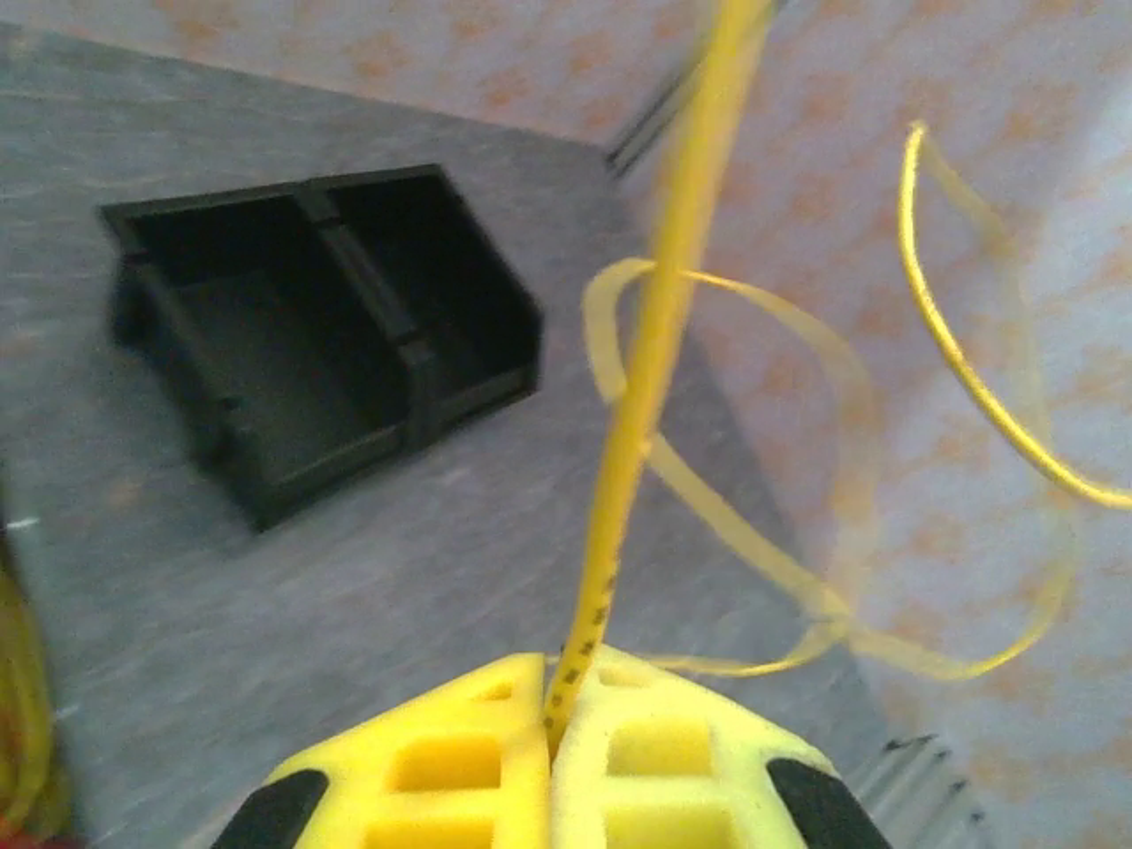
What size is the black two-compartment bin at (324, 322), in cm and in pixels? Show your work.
True span ≈ 23.8 cm
Edges: (164, 378), (474, 220)
Span in pixels = sqrt((474 - 164)^2 + (378 - 220)^2) = 348 px
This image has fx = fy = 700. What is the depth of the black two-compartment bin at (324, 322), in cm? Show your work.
Depth = focal length * true span / span in pixels = 700 * 23.8 / 348 = 47.9 cm
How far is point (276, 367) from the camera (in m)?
0.45
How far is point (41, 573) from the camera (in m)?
0.33
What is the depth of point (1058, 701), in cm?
60.4
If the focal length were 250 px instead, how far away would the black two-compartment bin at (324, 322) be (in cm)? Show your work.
Depth = focal length * true span / span in pixels = 250 * 23.8 / 348 = 17.1 cm
